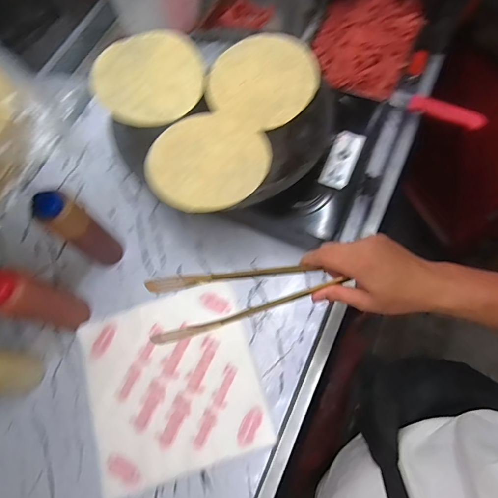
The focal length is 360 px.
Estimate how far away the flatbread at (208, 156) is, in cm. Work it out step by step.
Endpoints: (143, 162), (271, 162)
Real span ≈ 18.7 cm
Apparent span = 271 − 143 = 128 px
Distance = focal length × real span ÷ apparent span = 360 × 18.7 ÷ 128 = 52.6 cm
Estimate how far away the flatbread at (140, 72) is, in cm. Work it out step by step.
Endpoints: (89, 76), (204, 76)
Real span ≈ 18.7 cm
Apparent span = 204 − 89 = 115 px
Distance = focal length × real span ÷ apparent span = 360 × 18.7 ÷ 115 = 58.5 cm
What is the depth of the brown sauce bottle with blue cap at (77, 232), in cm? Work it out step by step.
Endpoints: (33, 196), (122, 257)
Real span ≈ 16.5 cm
Apparent span = √((122 − 33)² + (257 − 196)²) = 108 px
Distance = focal length × real span ÷ apparent span = 360 × 16.5 ÷ 108 = 55.0 cm
